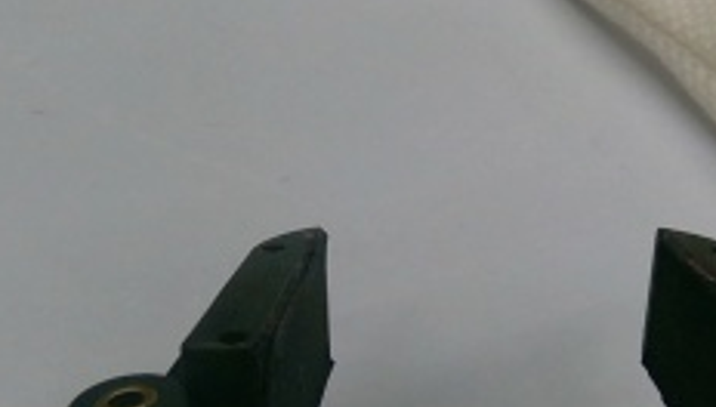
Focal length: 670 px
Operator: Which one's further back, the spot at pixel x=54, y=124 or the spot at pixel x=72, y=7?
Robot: The spot at pixel x=72, y=7
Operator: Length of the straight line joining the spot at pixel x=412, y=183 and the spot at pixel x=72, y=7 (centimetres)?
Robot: 14.6 centimeters
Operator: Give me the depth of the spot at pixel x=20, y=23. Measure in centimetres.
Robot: 24.7 centimeters
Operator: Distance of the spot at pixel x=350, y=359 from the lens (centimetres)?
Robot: 15.4 centimeters
